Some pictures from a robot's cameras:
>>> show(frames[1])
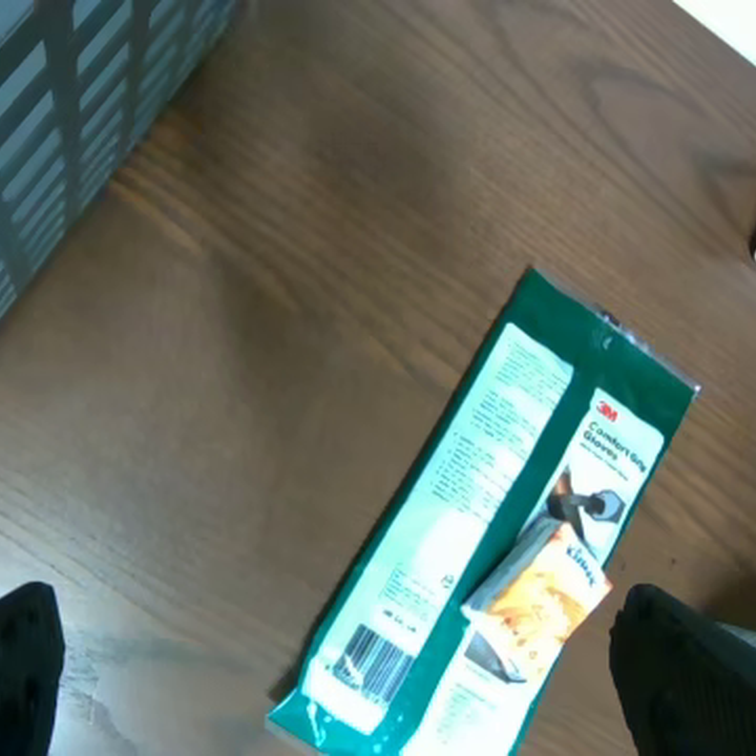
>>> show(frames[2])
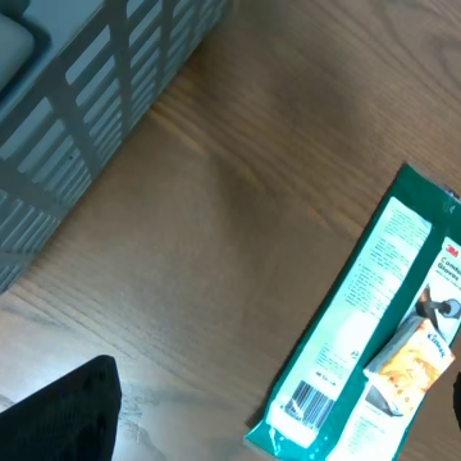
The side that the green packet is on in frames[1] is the right.
